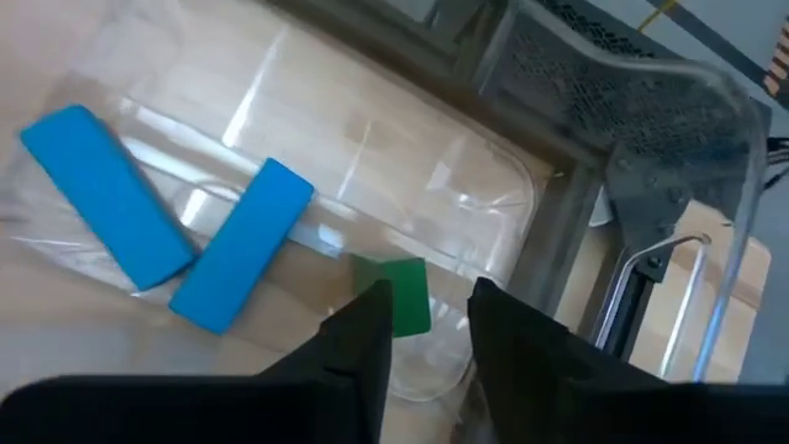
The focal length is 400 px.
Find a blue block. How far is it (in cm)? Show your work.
Position in the image: (69, 141)
Endpoints: (50, 115), (174, 273)
Span in pixels = √((174 − 50)² + (273 − 115)²) = 201 px
Actual span ≈ 7.6 cm
Distance from the camera = focal length × actual span ÷ span in pixels = 400 × 7.6 ÷ 201 = 15.1 cm
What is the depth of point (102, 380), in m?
0.034
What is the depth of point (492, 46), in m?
0.189
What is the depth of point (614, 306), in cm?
21.7
